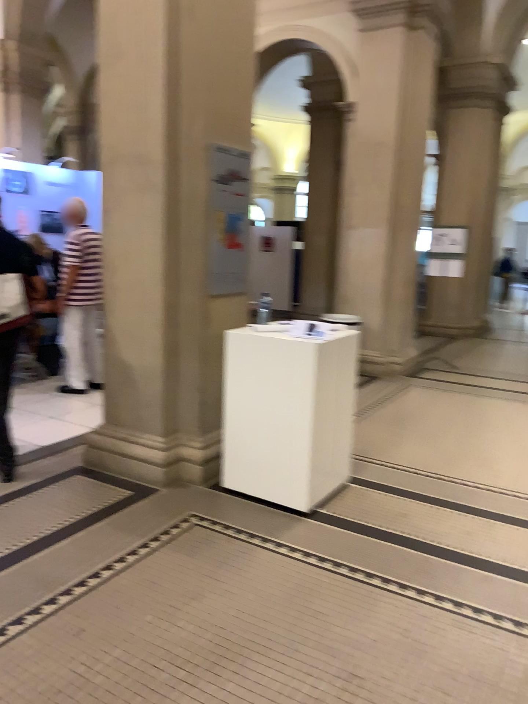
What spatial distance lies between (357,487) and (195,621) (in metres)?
1.65

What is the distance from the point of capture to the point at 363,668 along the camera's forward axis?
2.12 m

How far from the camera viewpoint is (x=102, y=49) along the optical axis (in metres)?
3.53

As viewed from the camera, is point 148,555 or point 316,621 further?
point 148,555

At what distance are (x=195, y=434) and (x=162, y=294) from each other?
35.7 inches

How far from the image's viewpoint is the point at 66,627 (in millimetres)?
2289

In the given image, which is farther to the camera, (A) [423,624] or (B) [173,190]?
(B) [173,190]

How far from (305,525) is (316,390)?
739 mm

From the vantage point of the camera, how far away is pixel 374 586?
2.64m

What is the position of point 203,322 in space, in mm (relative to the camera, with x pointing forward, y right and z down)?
(3650, -384, -175)

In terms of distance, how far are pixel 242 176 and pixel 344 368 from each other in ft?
4.58

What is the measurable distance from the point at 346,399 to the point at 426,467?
1025mm

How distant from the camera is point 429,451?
441 cm

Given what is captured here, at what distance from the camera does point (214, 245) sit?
145 inches

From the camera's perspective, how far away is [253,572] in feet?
8.91

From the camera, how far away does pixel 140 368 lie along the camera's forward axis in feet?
12.2

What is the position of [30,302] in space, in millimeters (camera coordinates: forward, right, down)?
(3621, -1451, -293)

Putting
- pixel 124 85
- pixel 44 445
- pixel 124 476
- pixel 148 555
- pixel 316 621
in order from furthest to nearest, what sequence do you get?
1. pixel 44 445
2. pixel 124 476
3. pixel 124 85
4. pixel 148 555
5. pixel 316 621

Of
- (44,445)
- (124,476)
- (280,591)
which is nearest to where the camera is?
(280,591)

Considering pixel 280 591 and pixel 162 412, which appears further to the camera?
pixel 162 412

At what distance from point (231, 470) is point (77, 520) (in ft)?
3.00

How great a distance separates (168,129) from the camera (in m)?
3.42

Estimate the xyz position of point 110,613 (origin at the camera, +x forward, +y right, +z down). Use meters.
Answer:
(2.38, -0.63, 1.07)
